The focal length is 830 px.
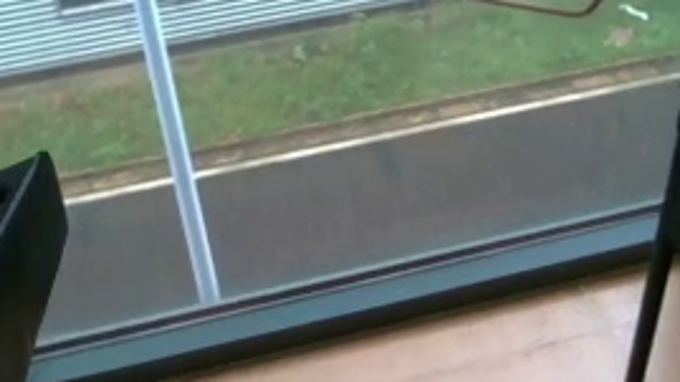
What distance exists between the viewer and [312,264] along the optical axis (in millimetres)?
1561

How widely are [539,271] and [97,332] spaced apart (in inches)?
32.76

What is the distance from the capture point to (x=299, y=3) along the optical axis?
1.246m

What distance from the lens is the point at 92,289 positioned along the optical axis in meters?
1.461

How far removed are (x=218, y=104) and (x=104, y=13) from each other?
228 mm

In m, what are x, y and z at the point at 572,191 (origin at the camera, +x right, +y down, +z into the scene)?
(0.449, -0.001, 1.636)

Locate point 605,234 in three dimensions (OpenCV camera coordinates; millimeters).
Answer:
(512, 83, 1631)

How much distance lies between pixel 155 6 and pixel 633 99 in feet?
2.891

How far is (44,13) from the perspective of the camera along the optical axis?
3.779ft

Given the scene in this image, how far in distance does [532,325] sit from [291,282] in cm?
45.4

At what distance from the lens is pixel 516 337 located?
59.82 inches

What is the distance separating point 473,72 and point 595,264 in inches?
18.80

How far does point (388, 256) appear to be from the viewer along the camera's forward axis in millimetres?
1601

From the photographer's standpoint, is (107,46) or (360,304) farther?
(360,304)

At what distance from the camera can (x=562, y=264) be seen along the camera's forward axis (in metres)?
1.585

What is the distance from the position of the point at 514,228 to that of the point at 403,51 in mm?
492

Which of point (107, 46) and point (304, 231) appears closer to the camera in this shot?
point (107, 46)

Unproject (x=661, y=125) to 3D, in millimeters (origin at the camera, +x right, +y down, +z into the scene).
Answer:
(605, -126, 1596)

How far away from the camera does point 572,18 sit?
4.599 feet

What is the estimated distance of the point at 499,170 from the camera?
155.2 centimetres
